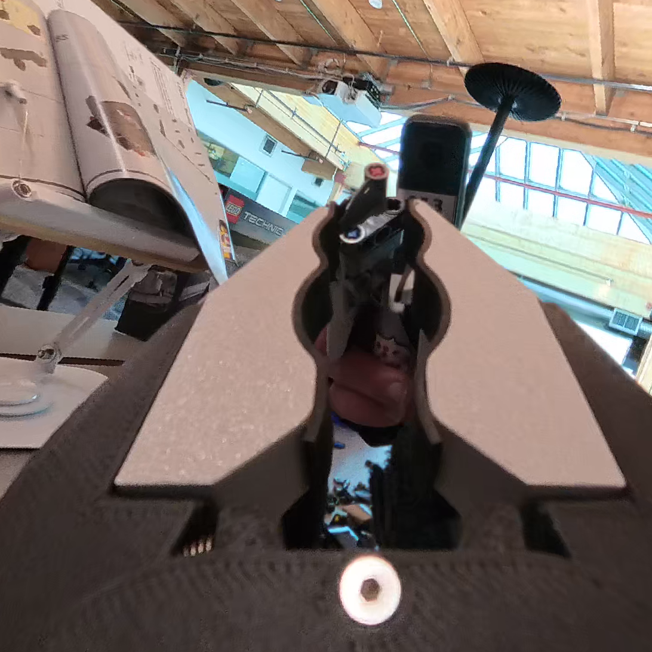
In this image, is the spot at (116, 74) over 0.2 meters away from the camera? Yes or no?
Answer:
Yes
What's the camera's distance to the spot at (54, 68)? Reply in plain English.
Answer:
The spot at (54, 68) appears at a camera distance of 0.391 meters.
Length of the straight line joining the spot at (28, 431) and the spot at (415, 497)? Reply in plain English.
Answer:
Straight-line distance, the spot at (28, 431) to the spot at (415, 497): 0.338 meters.
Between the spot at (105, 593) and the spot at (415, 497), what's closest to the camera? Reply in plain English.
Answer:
Of the spot at (105, 593) and the spot at (415, 497), the shallower in depth is the spot at (105, 593).
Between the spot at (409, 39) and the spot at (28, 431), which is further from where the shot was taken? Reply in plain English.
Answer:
Given the spot at (28, 431) and the spot at (409, 39), the farther one from the lens is the spot at (409, 39).
